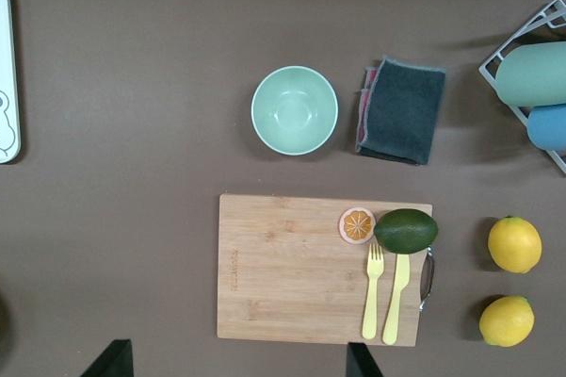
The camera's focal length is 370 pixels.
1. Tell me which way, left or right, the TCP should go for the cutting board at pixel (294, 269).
Right, no doubt.
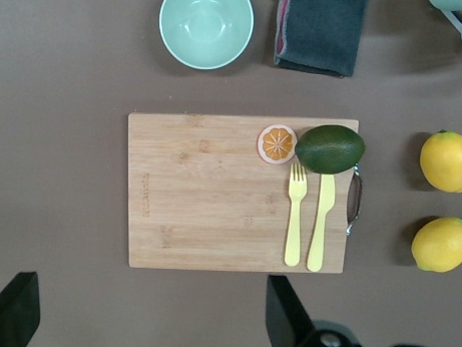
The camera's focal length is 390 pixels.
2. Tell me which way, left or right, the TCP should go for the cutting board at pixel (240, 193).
Right, no doubt.
